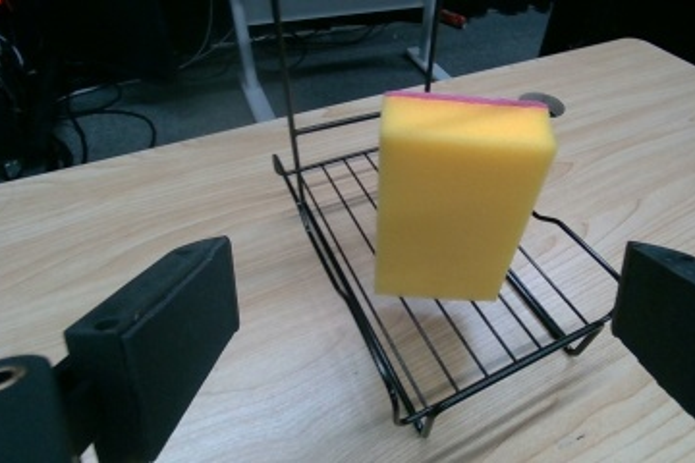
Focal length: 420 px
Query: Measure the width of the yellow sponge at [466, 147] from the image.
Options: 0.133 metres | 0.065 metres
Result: 0.065 metres
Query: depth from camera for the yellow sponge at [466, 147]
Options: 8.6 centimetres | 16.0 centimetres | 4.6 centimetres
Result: 16.0 centimetres
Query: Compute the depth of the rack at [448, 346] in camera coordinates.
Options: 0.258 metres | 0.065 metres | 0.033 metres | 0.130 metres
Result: 0.258 metres
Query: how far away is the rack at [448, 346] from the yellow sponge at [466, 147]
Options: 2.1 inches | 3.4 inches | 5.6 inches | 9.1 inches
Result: 5.6 inches
